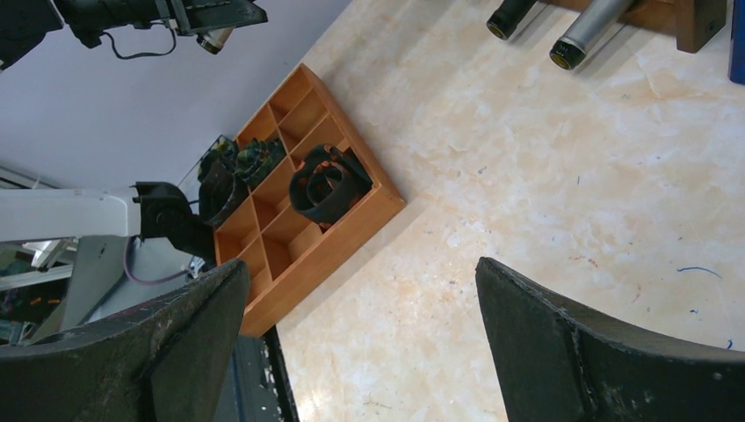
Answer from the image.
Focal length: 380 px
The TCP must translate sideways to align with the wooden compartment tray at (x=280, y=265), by 4.3 inches to the left.
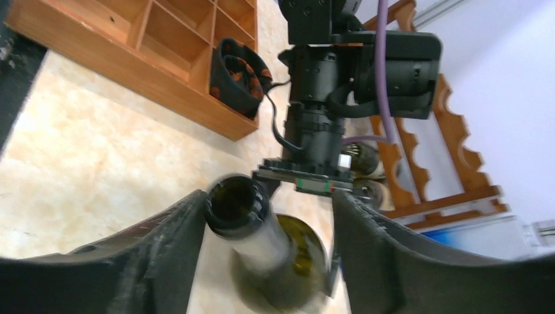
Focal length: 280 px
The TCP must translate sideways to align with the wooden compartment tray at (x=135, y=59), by 5.2 inches to the left.
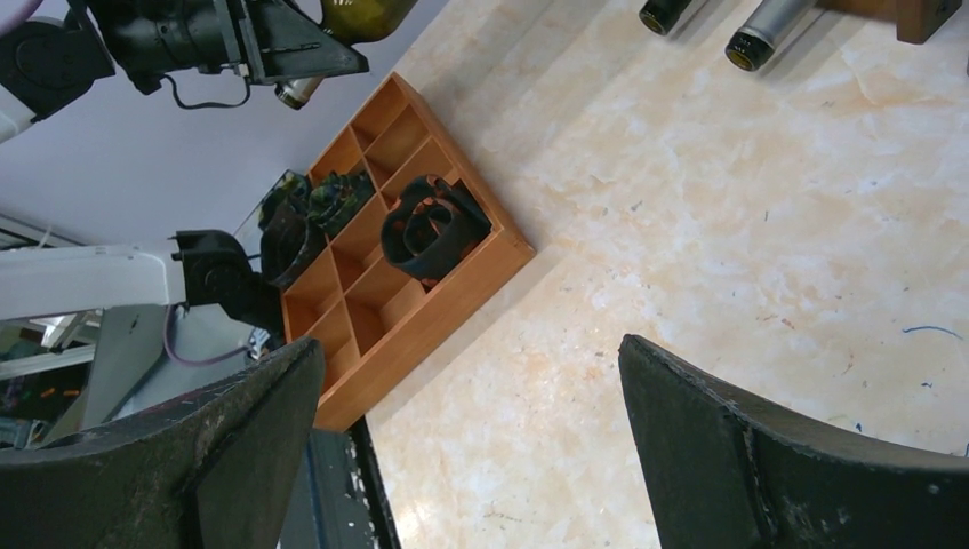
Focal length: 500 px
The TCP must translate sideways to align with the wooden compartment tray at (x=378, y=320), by 4.0 inches to the left.
